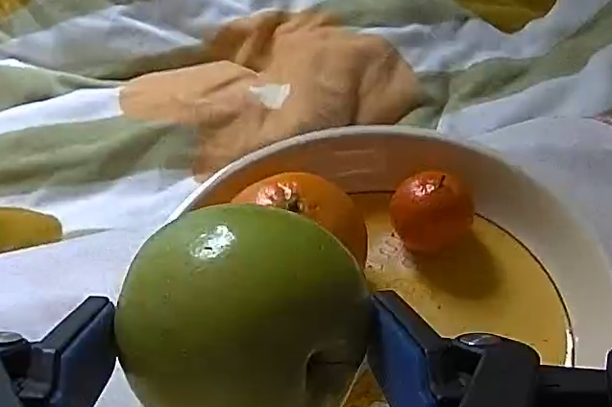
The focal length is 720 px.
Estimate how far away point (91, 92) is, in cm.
69.3
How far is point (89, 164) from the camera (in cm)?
62.4
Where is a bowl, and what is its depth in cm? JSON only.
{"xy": [592, 254], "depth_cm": 27.0}
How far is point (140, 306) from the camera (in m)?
0.13
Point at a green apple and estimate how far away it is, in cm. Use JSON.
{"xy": [242, 327], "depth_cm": 12.3}
